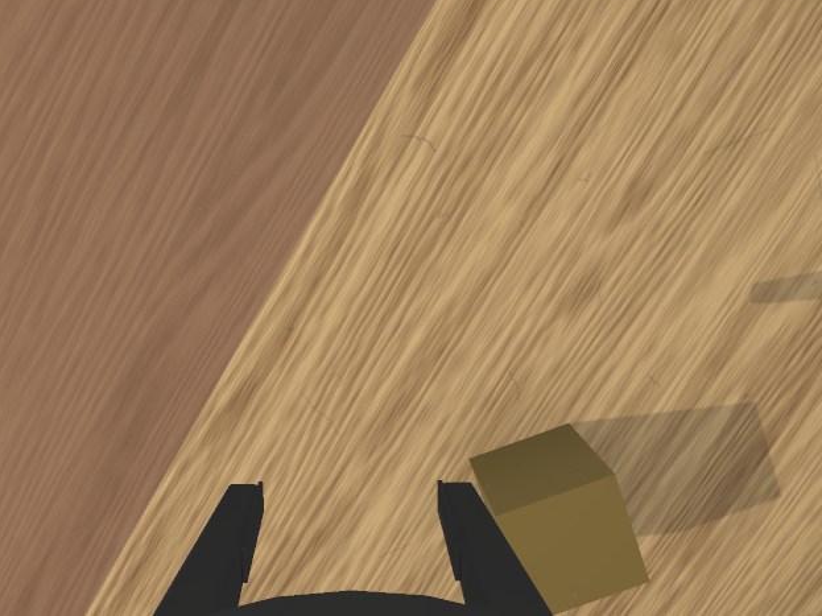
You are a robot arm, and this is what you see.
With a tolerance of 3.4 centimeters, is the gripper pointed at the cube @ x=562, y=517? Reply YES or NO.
NO
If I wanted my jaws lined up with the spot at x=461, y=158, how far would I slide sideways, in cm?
Right: 4 centimeters
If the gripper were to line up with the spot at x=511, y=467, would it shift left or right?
Right
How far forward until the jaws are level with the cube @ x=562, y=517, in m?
0.06 meters
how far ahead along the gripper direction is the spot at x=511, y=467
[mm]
82 millimeters
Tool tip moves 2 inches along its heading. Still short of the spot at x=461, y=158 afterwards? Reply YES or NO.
YES
